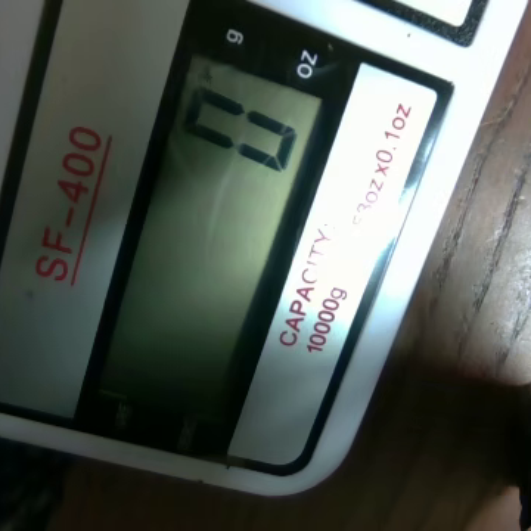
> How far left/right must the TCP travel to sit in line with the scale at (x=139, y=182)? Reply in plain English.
Compared with the fingertips, the scale sits off to the side by 22 mm to the left.
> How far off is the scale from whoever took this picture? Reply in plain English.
The distance between the lens and the scale is 70 mm.
